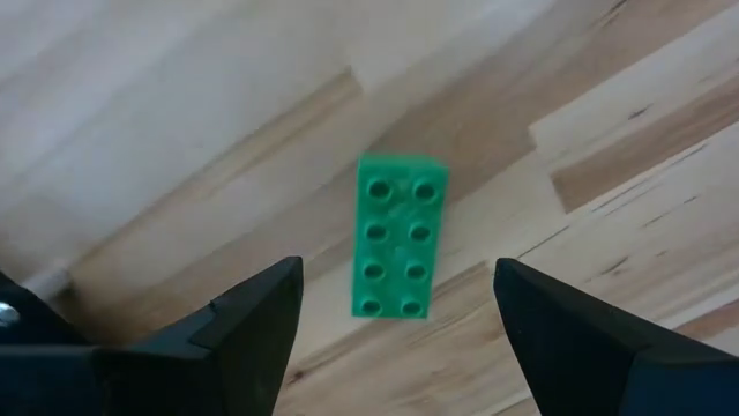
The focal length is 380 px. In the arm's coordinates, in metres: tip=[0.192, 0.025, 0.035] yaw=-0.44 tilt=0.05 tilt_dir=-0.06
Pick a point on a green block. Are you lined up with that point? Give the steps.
Green block: pixel (401, 180)
Spot straight below the gripper: (397, 239)
Offset right in the image: about 0.001 m
Offset up in the image: about 0.021 m
Image right, in the arm's axes = (cos(yaw), sin(yaw)) = (cos(-0.44), sin(-0.44)) = (0.905, -0.426)
Image up, in the arm's axes = (-sin(yaw), cos(yaw)) = (0.426, 0.905)
Move = offset right * image right + offset up * image up = 0.001 * (0.905, -0.426) + 0.021 * (0.426, 0.905) = (0.010, 0.019) m
Goal = tip + move = (0.192, 0.025) + (0.010, 0.019) = (0.202, 0.044) m
Length of the move = sqrt(0.010^2 + 0.019^2) = 0.021 m
Lined up (within 0.02 m)? 0.021 >= 0.02, so no
